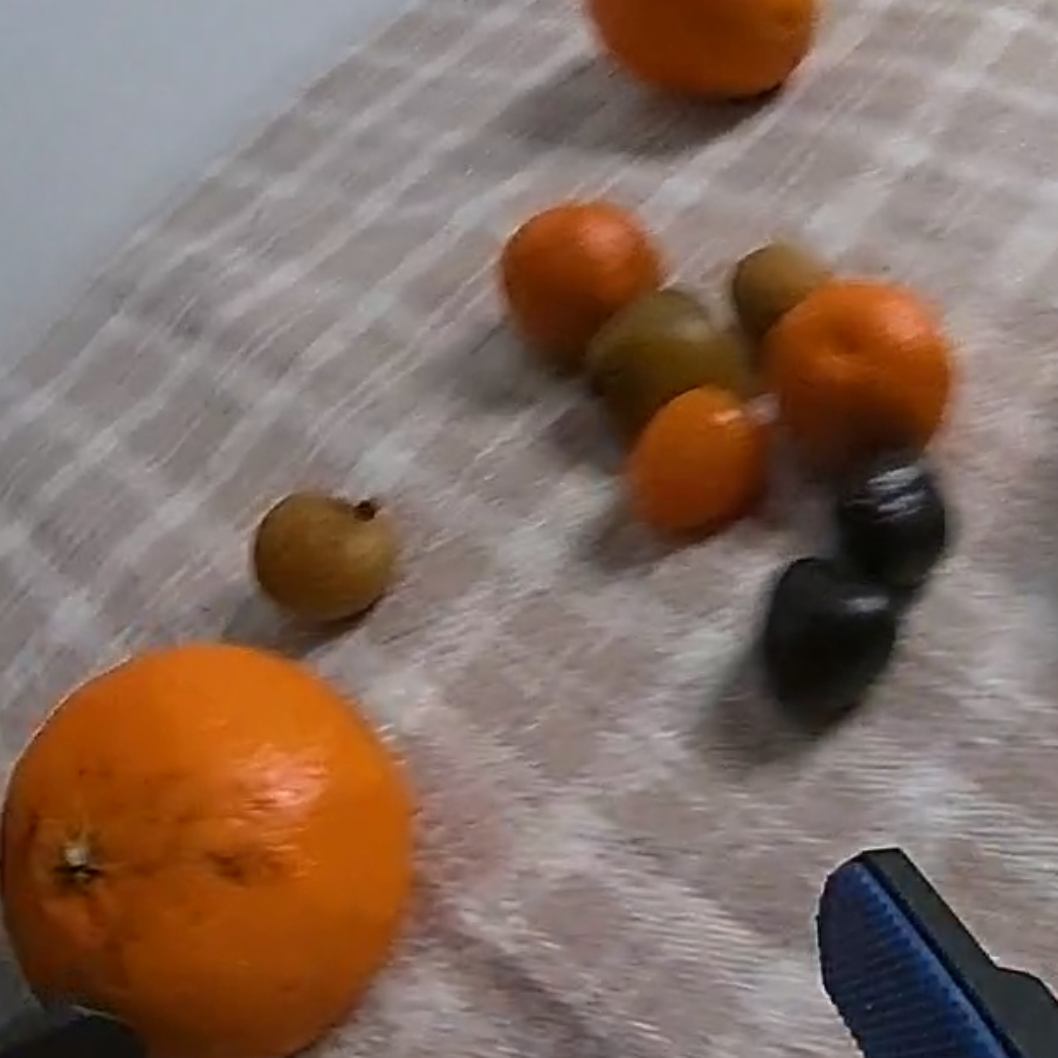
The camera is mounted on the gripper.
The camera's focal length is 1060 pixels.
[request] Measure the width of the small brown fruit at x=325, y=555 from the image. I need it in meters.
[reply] Around 0.030 m across.
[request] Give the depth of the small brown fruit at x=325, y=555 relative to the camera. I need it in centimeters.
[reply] Roughly 21.3 cm.
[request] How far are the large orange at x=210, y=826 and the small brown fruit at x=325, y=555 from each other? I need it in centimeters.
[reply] I'd say 8.1 cm.
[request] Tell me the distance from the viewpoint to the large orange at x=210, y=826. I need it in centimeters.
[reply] I'd say 14.1 cm.
